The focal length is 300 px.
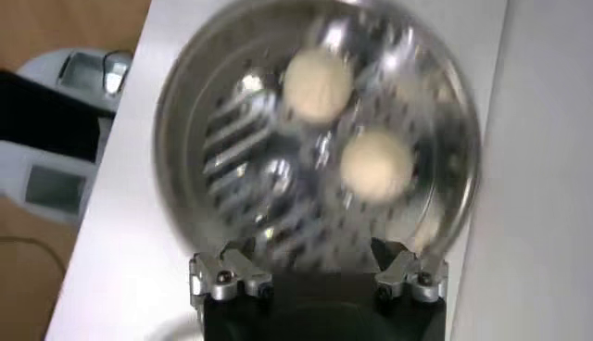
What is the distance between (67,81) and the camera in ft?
3.259

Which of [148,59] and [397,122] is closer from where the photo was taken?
[397,122]

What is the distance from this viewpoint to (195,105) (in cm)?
32.9

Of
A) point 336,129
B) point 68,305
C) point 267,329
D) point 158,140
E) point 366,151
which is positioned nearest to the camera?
point 267,329

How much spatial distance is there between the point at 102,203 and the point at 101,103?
698 millimetres

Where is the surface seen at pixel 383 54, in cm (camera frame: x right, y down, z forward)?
(9.4, -13.3, 34.3)

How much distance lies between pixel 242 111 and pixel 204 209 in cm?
11.6

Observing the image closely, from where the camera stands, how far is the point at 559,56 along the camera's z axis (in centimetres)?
45.2

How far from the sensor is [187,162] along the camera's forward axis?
32.3 centimetres

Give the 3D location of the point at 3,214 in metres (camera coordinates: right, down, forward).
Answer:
(-1.152, 0.166, 1.171)

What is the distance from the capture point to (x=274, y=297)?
147 mm

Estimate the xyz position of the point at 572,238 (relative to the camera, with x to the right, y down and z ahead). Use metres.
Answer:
(0.377, 0.092, 0.416)

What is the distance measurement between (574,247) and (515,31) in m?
0.363

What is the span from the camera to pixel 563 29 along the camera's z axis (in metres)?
0.450

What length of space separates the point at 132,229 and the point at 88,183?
63.5cm

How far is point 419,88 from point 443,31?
0.287 metres

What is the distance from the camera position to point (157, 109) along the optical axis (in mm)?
266

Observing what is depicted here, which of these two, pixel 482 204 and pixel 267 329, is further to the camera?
pixel 482 204

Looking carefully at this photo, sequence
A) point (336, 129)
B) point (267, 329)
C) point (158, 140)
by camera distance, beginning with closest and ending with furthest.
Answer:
point (267, 329) → point (158, 140) → point (336, 129)

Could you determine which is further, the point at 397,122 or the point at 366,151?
the point at 397,122

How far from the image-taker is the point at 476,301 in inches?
18.01

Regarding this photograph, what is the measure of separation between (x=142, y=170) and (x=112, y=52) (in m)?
0.762

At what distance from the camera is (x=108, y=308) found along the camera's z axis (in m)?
0.447
